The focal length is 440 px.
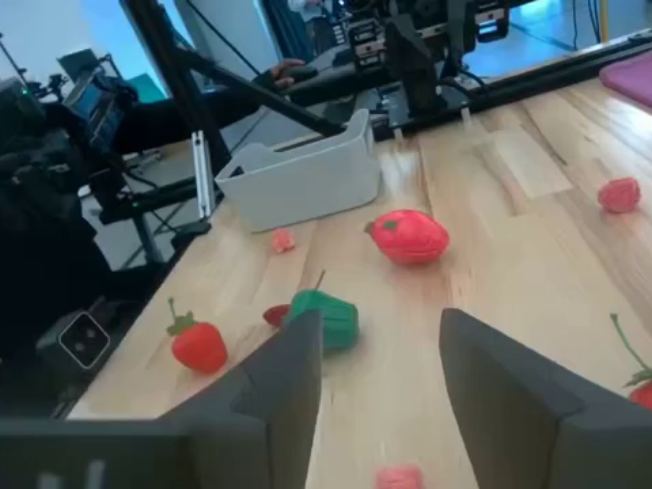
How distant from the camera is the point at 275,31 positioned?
3917mm

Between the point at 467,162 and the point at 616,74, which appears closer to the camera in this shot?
the point at 467,162

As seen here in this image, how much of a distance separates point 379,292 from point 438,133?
363 millimetres

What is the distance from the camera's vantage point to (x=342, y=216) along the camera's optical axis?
0.53m

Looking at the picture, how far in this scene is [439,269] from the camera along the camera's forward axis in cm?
37.2

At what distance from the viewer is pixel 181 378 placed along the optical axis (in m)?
0.37

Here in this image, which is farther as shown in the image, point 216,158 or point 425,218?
point 216,158

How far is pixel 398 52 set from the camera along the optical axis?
1.653ft

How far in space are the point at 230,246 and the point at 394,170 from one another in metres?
0.24

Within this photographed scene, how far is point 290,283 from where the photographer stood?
0.44 m

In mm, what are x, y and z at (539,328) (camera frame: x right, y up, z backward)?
(141, -55, -281)

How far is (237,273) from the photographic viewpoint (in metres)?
0.50

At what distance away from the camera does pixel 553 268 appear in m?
0.32

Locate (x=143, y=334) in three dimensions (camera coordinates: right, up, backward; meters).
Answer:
(-0.188, -0.093, -0.460)

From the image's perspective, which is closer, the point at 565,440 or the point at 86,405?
the point at 565,440

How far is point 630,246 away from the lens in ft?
1.02

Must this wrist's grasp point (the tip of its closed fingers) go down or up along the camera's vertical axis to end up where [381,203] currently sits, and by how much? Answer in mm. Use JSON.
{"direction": "up", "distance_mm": 69}

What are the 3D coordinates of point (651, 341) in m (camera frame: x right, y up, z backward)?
(0.189, -0.056, -0.244)

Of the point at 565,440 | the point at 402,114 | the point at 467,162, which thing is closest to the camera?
the point at 565,440

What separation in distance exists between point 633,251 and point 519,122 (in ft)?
1.06

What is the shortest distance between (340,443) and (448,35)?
0.46 metres

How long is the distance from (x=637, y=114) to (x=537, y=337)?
1.194 feet

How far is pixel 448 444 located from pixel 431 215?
26.2 centimetres

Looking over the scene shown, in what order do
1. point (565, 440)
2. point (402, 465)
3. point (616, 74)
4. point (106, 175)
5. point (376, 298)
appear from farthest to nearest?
point (106, 175)
point (616, 74)
point (376, 298)
point (402, 465)
point (565, 440)

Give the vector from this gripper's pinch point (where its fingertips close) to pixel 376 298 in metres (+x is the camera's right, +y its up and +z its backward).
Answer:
(0.028, -0.026, -0.261)

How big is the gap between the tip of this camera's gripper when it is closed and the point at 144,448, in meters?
0.08

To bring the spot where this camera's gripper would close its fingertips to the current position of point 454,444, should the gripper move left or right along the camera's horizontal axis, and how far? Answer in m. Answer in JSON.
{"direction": "right", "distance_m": 0.055}
